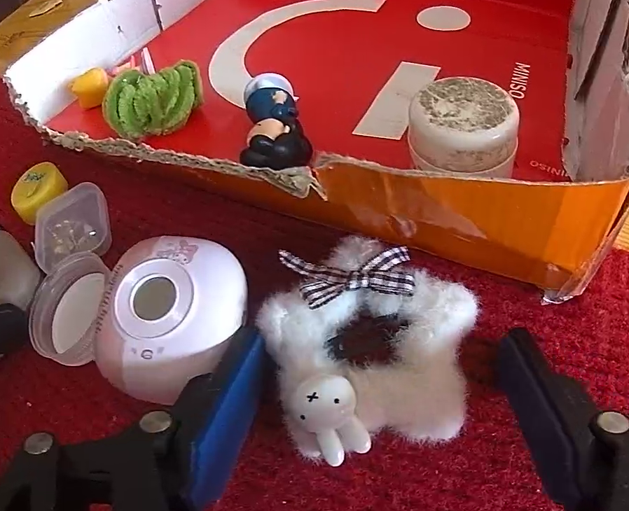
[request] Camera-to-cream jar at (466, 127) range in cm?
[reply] ~11.2 cm.
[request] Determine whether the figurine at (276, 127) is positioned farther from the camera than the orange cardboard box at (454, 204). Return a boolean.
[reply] True
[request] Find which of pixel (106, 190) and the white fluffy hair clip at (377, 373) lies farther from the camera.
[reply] Pixel (106, 190).
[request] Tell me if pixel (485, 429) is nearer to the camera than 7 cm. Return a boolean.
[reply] False
